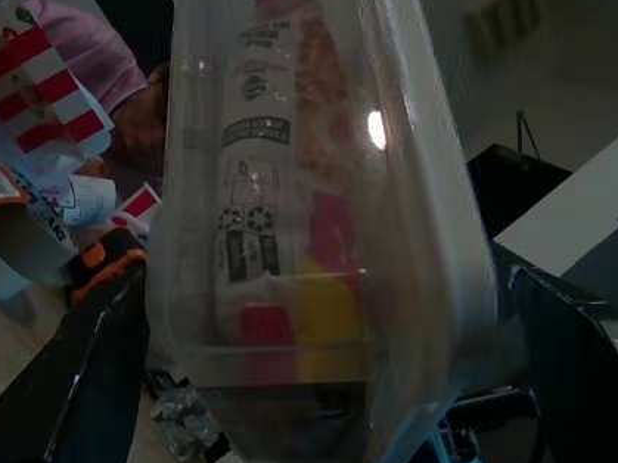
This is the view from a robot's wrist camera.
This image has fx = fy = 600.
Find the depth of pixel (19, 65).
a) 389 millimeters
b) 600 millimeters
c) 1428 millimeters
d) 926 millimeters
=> a)
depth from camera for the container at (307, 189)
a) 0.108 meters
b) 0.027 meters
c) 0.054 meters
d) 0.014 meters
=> a)
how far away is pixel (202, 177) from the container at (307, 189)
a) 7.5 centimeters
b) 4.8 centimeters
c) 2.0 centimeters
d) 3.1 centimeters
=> c)
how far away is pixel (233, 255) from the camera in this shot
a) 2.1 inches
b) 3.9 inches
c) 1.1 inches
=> b)
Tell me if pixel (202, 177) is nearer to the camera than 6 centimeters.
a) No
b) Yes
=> a)
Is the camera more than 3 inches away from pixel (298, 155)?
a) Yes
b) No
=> a)
